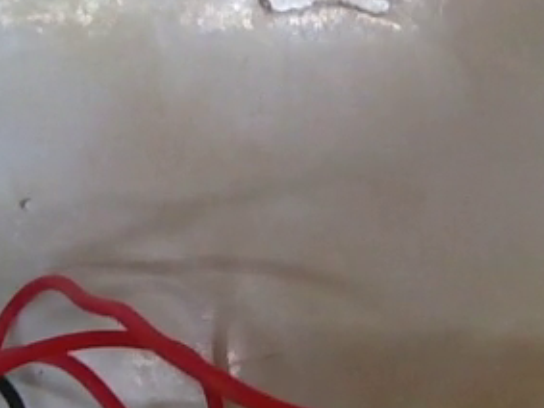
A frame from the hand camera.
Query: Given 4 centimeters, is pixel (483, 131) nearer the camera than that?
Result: no
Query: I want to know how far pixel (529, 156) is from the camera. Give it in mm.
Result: about 77 millimeters
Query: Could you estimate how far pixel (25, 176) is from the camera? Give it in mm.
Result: about 97 millimeters
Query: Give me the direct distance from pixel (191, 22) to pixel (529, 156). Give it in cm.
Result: about 4.0 centimeters
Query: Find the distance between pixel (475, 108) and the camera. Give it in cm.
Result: about 7.7 centimeters
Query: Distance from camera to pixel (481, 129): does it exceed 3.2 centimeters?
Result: yes
